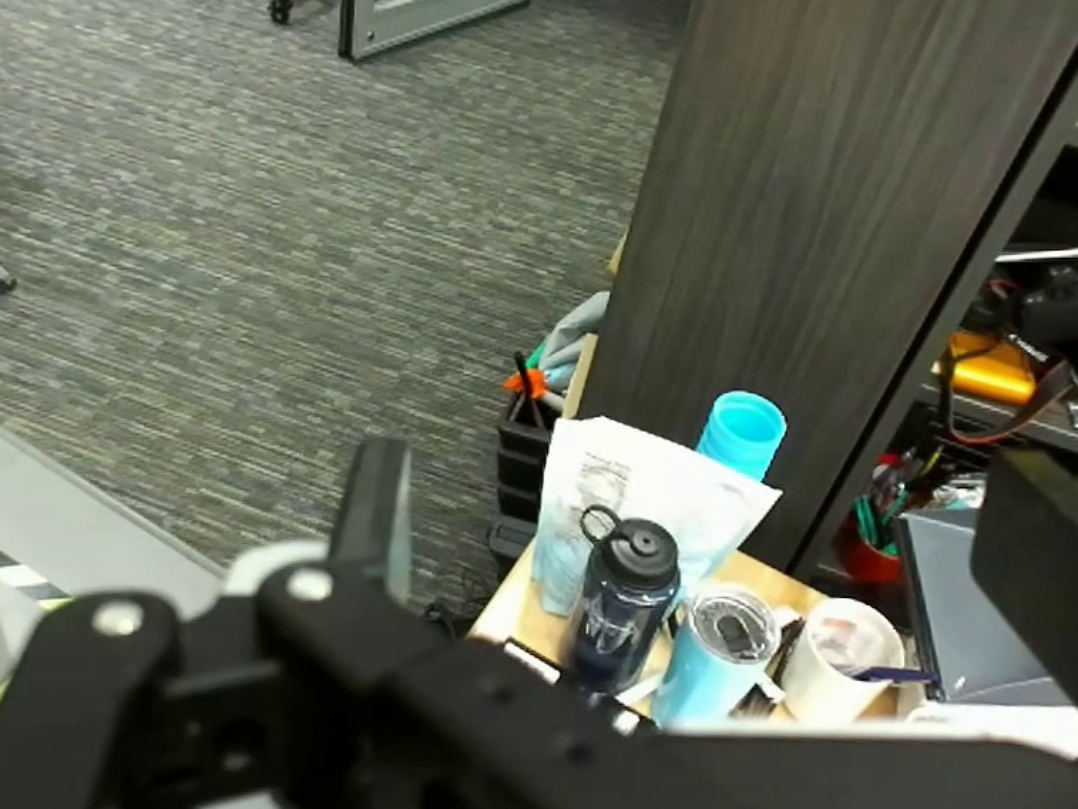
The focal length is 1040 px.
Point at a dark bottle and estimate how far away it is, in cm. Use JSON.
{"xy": [614, 617], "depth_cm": 102.5}
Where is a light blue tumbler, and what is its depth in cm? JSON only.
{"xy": [709, 675], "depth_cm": 100.8}
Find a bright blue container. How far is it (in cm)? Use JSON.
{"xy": [742, 426], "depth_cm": 117.0}
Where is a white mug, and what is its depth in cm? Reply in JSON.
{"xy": [823, 672], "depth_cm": 104.6}
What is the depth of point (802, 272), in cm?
130.4
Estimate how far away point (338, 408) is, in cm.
266.0
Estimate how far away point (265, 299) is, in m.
2.93
